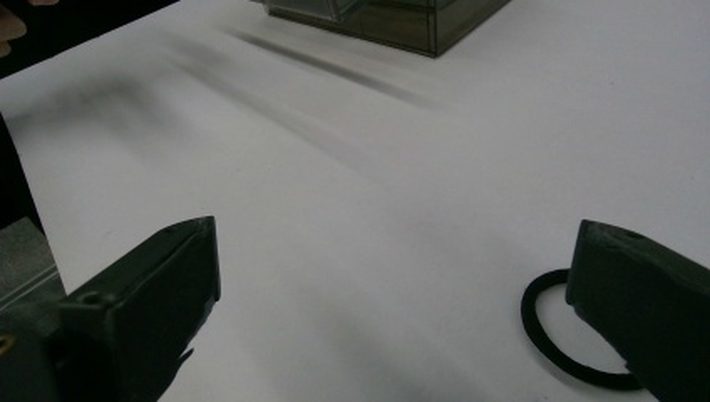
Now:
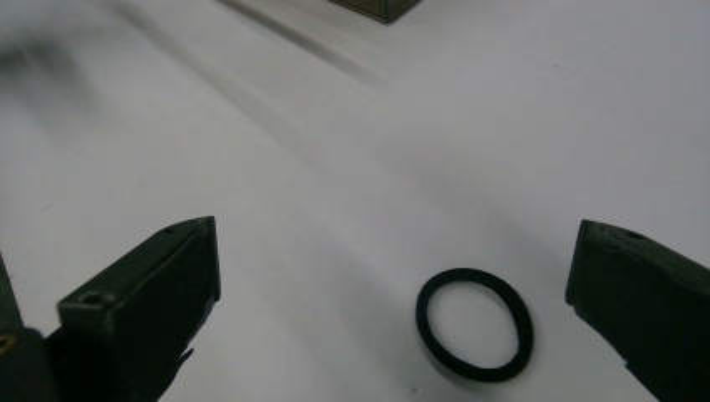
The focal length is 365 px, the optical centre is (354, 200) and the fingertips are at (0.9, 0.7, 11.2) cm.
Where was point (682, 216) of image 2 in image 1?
out of view
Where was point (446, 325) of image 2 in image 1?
[556, 330]
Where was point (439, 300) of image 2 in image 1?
[544, 304]
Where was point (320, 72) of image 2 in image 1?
[376, 101]
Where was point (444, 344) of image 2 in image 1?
[558, 349]
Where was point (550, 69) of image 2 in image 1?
[608, 85]
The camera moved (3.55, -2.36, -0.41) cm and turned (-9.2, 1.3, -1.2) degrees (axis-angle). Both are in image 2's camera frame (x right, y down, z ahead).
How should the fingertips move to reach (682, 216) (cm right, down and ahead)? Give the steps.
In image 1: out of view, so can't triangulate
Estimated depth ~ 15.6 cm
Right of the camera ~ 14.2 cm
Down from the camera ~ 0.7 cm
Offset = (right, down, depth) - fingertips = (14.2, 0.7, 15.6) - (0.9, 0.7, 11.2) = (13.3, 0.0, 4.4) cm
Would closing now pinch that exact spot? no
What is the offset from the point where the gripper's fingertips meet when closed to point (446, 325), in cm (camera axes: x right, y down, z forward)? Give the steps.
In image 1: (556, 330)
Lens distortion: small
Without the rotation = (556, 330) rotated by (9.2, -1.3, 1.2) degrees = (535, 270)
Parallax in x = 535 - 446 = 89 px
Pixels from centre = 535 - 354 = 181 px
Depth = (focal length * move right - pixels from centre * move ahead) / parallax = (365 * 3.55 - 181 * (-0.41)) / 89 = (1295.75 - (-74.21)) / 89 = 1369.96 / 89 = 15.4 cm
Right of the camera = (x - centre x) * depth / focal length = (446 - 354) * 15.4 / 365 = 3.9 cm
Down from the camera = (y - centre y) * depth / focal length = (325 - 200) * 15.4 / 365 = 5.3 cm
Offset = (right, down, depth) - fingertips = (3.9, 5.3, 15.4) - (0.9, 0.7, 11.2) = (3.0, 4.6, 4.2) cm
Would closing now pinch that exact spot? no
